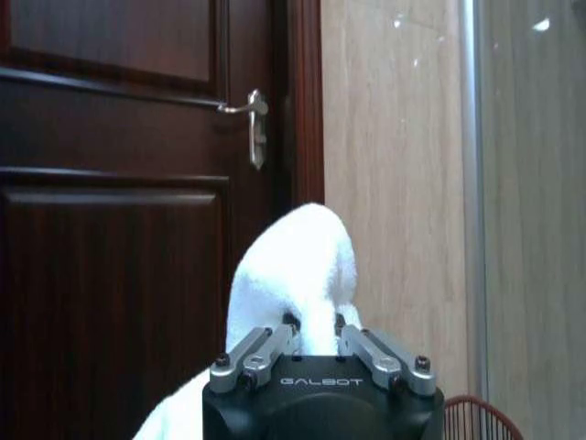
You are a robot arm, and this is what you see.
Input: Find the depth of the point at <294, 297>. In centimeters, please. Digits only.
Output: 19.1
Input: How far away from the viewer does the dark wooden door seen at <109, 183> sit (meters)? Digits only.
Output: 0.617
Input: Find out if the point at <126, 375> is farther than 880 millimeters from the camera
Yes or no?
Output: no
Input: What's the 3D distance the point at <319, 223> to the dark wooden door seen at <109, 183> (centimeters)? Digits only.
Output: 57.0
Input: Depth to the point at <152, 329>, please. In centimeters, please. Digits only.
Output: 64.6
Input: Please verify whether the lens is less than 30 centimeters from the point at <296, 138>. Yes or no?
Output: no
